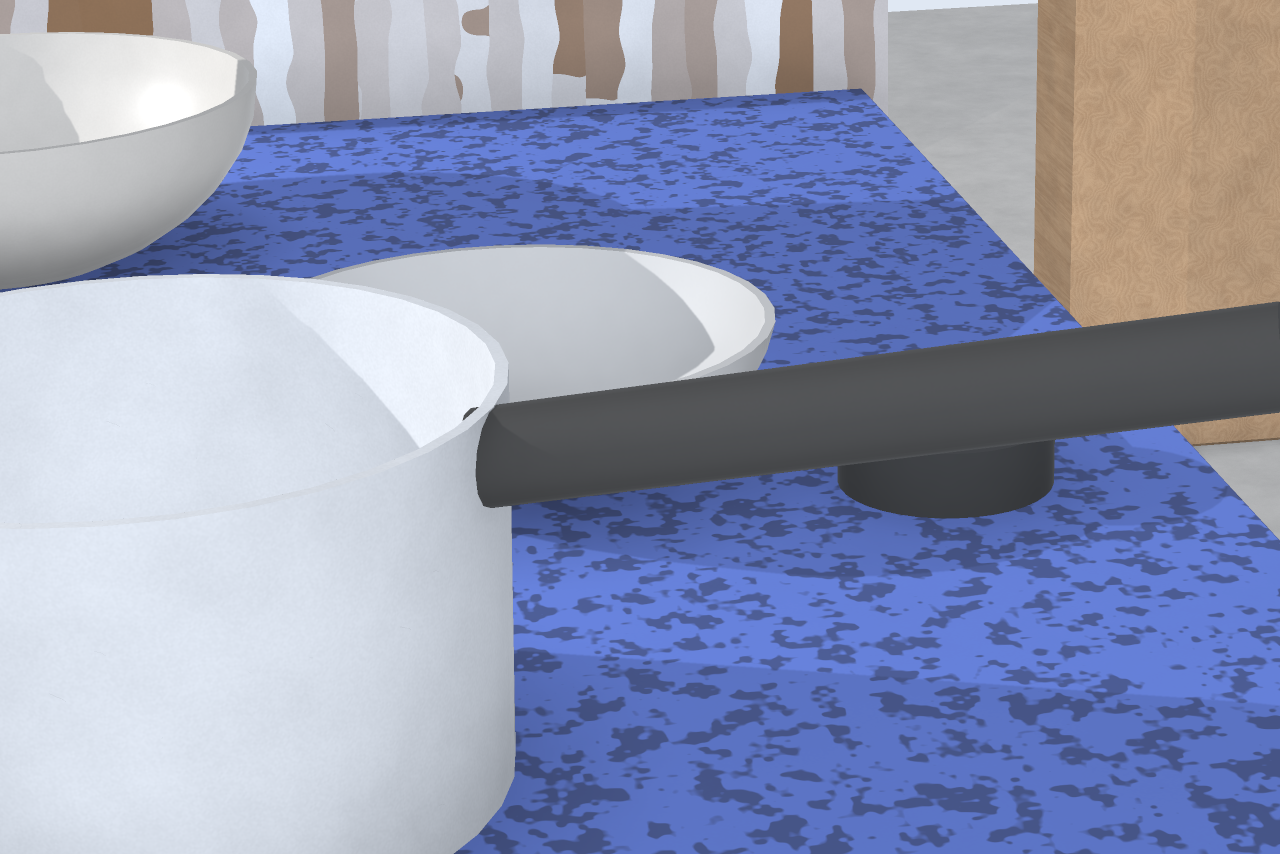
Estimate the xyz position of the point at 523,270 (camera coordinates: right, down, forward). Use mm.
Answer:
(-37, -49, 947)

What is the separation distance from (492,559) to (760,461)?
6.8 centimetres

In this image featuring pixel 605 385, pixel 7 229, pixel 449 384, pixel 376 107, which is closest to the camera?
pixel 449 384

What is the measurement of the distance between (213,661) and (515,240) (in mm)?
520

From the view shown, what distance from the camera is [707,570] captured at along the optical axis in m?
0.803

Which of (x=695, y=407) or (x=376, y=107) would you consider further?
(x=376, y=107)

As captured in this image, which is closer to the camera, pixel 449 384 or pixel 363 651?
pixel 363 651

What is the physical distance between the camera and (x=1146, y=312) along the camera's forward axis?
316.4 cm

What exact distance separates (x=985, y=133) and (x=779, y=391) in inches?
155.67

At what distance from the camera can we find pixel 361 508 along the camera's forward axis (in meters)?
0.607

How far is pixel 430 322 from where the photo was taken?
0.712 m

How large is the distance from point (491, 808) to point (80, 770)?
0.105m

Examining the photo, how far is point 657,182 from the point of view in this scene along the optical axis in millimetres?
1177

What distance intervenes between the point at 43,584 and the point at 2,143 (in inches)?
24.05

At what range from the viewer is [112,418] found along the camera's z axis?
750 mm

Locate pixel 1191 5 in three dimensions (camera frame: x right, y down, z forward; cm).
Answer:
(56.0, -42.8, 306.0)

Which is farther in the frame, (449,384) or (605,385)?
(605,385)

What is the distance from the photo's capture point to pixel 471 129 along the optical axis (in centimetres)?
126.5

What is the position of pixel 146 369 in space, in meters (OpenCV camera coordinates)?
(-0.122, -0.014, 0.748)

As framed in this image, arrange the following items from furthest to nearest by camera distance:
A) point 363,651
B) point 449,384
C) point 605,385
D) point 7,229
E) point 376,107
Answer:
point 376,107 → point 7,229 → point 605,385 → point 449,384 → point 363,651

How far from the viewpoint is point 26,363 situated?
2.423ft

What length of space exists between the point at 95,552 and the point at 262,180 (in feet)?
2.048

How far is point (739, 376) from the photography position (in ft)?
2.058
